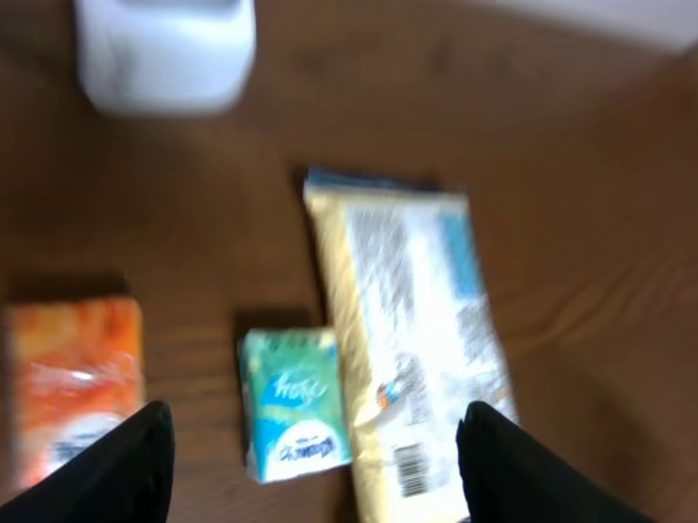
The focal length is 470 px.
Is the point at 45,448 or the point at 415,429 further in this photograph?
the point at 415,429

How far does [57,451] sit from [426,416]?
0.608 ft

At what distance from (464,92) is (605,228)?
20.8 cm

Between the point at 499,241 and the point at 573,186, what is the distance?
139 mm

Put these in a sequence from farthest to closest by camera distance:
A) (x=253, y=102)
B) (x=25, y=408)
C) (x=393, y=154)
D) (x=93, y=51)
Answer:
1. (x=393, y=154)
2. (x=253, y=102)
3. (x=93, y=51)
4. (x=25, y=408)

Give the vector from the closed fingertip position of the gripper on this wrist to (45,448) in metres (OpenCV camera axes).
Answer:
(-0.111, 0.040, 0.080)

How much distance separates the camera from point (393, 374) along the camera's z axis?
268 mm

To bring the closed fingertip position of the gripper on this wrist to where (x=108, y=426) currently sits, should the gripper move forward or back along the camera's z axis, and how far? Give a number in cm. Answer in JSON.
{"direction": "forward", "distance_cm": 9.3}

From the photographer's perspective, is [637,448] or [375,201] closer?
[375,201]

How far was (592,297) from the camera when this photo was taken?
45.4 cm

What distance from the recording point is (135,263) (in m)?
0.241

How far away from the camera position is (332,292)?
10.77 inches

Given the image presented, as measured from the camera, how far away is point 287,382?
0.236 meters

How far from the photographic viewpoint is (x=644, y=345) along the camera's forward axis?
481 millimetres

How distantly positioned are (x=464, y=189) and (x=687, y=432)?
0.336 meters

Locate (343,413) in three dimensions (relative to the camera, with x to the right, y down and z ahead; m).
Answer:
(-0.003, 0.081, 0.251)

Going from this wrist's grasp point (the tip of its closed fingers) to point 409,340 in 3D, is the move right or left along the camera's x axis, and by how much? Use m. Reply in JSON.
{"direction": "right", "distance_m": 0.043}

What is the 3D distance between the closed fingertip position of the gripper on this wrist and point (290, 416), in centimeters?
14.5

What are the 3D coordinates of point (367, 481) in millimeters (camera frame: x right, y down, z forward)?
(9, 115, 247)

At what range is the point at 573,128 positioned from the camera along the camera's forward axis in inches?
20.20

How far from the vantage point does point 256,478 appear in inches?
9.03

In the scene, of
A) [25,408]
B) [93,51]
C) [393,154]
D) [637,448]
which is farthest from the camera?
[637,448]

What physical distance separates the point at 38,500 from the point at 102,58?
220 millimetres

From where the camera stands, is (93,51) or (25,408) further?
(93,51)

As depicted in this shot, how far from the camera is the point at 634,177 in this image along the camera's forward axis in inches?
21.98

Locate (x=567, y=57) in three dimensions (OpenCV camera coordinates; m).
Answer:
(0.243, -0.228, 0.544)

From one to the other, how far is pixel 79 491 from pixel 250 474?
197 millimetres
